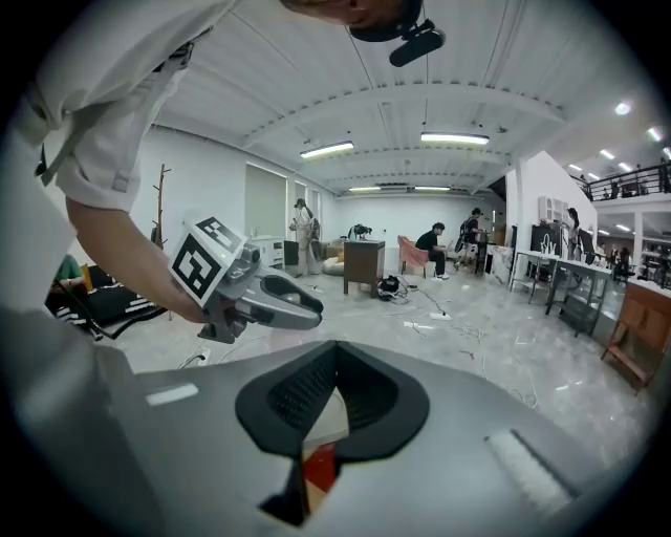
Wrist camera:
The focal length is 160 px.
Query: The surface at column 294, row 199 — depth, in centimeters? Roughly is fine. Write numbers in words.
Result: Four hundred sixty-one centimetres
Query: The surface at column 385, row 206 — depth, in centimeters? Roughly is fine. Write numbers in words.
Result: Five hundred forty-five centimetres
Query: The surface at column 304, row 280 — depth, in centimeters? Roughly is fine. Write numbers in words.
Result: Two hundred ninety centimetres
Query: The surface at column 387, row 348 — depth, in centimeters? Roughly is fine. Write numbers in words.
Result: One hundred eleven centimetres
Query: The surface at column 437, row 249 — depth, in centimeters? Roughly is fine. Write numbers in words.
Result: Two hundred ninety-four centimetres
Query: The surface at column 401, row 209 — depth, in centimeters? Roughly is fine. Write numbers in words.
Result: Five hundred thirty-four centimetres
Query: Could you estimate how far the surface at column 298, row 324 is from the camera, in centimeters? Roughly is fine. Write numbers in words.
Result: Eighteen centimetres
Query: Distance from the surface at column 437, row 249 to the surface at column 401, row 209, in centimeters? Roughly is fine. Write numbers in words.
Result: Two hundred ninety-five centimetres
